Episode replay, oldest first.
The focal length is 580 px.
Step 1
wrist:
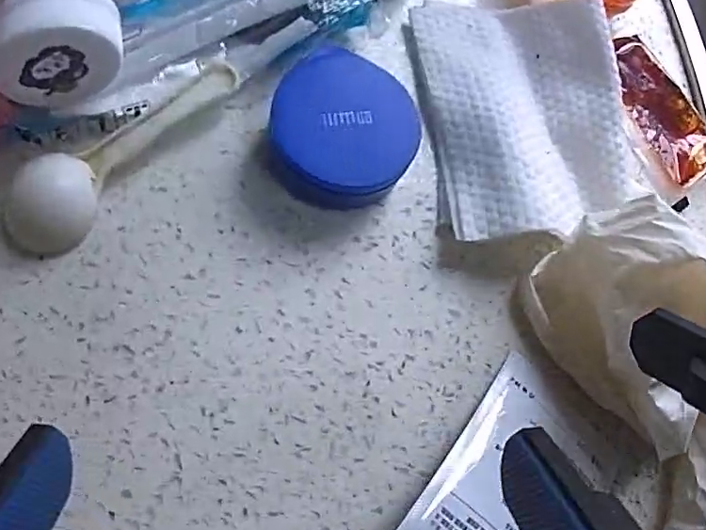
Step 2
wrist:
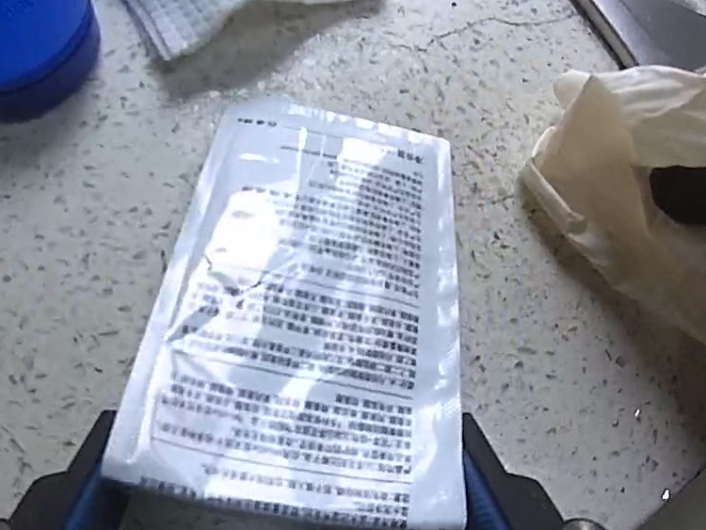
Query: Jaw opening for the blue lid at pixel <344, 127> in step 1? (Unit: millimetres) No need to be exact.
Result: 42 mm
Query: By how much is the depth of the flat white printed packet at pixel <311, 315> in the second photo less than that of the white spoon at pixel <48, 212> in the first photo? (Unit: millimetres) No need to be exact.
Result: 45 mm
